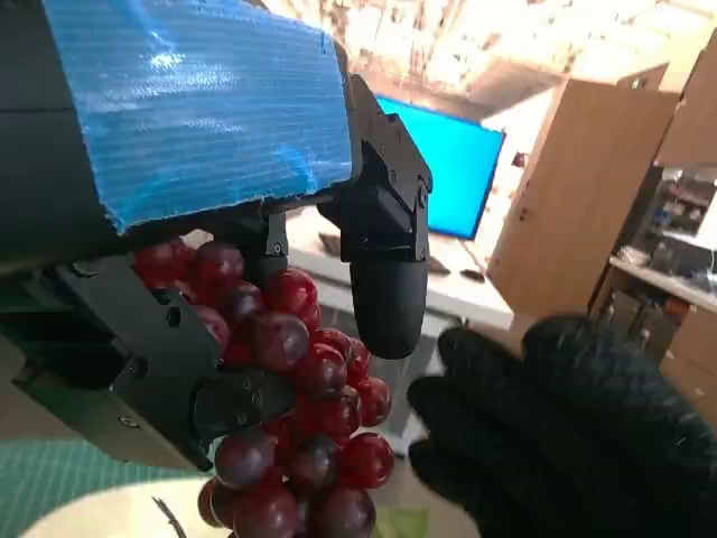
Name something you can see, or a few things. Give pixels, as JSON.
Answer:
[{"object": "dark red grapes", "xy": [298, 438]}, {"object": "glove", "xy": [559, 438]}]

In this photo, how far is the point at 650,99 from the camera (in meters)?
3.025

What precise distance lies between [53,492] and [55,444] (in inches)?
2.41

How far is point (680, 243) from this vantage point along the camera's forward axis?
2.608m

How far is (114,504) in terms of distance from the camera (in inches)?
12.41

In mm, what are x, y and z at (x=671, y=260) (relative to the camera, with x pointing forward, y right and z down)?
(2629, 1902, -68)

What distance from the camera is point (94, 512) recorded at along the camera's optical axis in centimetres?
30.4

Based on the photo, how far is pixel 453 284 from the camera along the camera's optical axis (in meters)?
1.313

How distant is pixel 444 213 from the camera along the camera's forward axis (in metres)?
1.345

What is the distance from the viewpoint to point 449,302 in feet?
3.915

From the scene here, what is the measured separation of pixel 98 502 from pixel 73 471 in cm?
12.5

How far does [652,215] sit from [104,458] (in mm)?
3471

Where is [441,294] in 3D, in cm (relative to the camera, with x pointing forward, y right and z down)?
(118.8, 22.9, 6.0)

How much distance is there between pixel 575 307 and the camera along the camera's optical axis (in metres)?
3.329

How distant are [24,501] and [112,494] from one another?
11.4 centimetres
